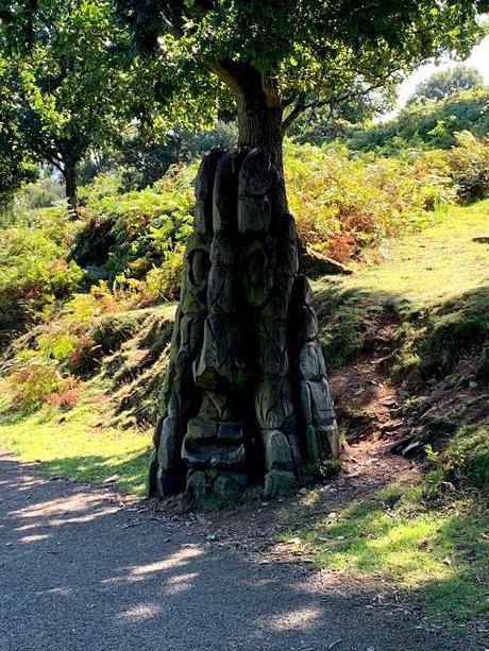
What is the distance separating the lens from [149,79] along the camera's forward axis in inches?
365

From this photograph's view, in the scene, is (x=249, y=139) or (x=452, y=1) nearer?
(x=452, y=1)

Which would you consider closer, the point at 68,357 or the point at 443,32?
the point at 443,32

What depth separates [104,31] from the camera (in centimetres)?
884

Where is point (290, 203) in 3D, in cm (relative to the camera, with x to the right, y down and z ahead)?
(91, -240, 1397)

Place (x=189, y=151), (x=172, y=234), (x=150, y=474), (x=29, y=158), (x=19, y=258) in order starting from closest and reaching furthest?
(x=150, y=474) → (x=172, y=234) → (x=19, y=258) → (x=29, y=158) → (x=189, y=151)

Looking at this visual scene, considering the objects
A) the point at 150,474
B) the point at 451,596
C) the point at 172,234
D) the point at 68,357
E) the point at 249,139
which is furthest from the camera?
the point at 172,234

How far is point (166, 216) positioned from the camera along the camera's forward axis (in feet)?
60.6

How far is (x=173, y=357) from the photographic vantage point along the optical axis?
7461 mm

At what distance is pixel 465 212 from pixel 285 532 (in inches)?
444

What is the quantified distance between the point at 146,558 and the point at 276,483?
1.49m

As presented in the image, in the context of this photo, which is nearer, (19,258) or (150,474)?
(150,474)

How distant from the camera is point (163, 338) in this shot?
43.8ft

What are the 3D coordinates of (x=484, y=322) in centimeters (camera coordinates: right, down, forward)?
(264, -4, 786)

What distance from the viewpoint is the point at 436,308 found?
28.8 ft

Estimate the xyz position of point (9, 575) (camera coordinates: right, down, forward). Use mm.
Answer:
(-1795, 1904, 5430)

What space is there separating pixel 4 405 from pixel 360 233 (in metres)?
8.11

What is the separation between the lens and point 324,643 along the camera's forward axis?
3826 millimetres

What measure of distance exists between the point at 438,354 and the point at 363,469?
1.98 m

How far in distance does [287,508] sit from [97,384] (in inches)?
319

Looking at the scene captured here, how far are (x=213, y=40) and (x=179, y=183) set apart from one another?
1490 cm

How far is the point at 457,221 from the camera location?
1466cm

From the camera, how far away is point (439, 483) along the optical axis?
577 centimetres
